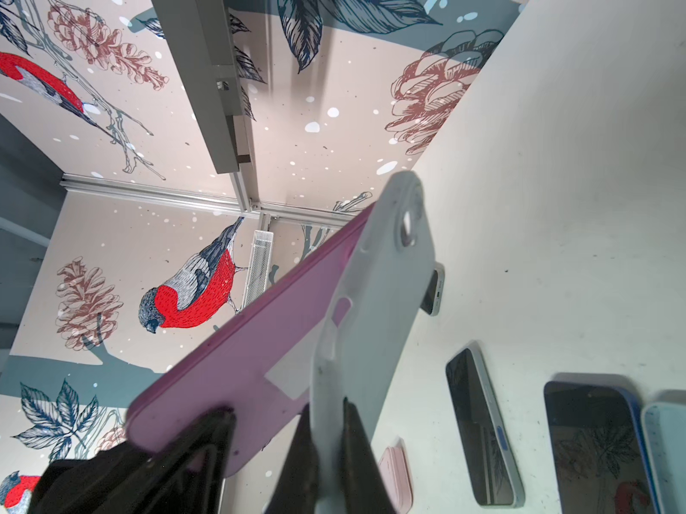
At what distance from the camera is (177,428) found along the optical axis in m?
0.119

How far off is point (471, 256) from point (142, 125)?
717 mm

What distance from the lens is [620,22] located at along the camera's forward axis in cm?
24.7

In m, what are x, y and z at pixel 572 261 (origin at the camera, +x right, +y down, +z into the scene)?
(0.201, 0.004, 0.266)

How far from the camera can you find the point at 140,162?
74.0cm

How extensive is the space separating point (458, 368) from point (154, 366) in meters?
0.765

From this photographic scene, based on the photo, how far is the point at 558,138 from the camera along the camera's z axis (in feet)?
0.964

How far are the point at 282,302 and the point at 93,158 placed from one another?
92.4 centimetres

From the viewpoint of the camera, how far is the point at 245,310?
0.121 metres

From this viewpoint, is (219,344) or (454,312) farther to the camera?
(454,312)

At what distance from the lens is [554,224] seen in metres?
0.288

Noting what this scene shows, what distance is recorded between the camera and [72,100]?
56.6cm

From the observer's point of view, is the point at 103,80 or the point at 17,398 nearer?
the point at 103,80

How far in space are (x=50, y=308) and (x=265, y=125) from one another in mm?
747

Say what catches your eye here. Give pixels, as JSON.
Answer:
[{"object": "phone case", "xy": [383, 312]}]

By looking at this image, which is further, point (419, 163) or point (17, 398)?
point (17, 398)

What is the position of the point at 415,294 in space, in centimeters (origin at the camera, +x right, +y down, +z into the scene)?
(3.8, 1.8, 15.6)

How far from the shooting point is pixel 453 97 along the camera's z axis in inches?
19.91
